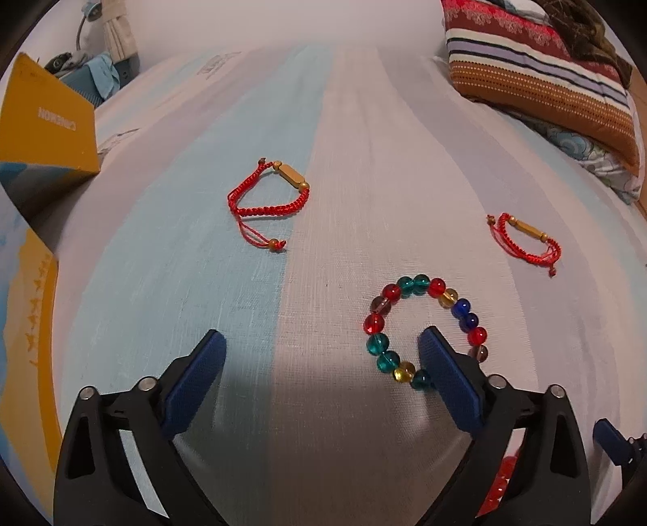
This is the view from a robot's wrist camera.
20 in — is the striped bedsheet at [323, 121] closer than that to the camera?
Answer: Yep.
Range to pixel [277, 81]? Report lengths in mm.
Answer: 398 mm or so.
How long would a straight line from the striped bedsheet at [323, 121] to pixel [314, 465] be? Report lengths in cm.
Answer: Straight line: 31.4 cm.
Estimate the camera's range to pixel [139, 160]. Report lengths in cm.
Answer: Maybe 22.3 cm.
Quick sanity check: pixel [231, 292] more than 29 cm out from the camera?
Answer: Nope.
